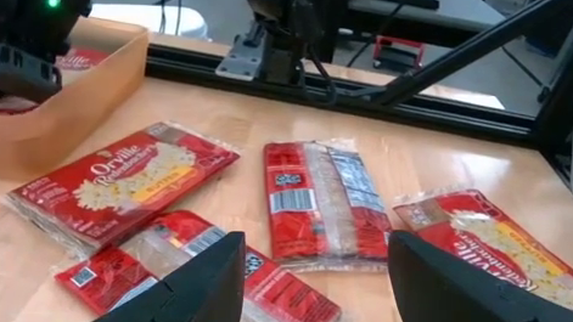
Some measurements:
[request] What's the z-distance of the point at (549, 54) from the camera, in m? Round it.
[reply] It's about 3.73 m away.
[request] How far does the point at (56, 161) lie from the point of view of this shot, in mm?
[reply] Estimated at 340 mm.
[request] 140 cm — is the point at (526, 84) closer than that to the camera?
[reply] no
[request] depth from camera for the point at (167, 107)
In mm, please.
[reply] Maybe 468 mm.
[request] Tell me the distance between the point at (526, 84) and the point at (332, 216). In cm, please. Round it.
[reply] Around 353 cm.
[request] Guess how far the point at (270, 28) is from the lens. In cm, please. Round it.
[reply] Around 50 cm.
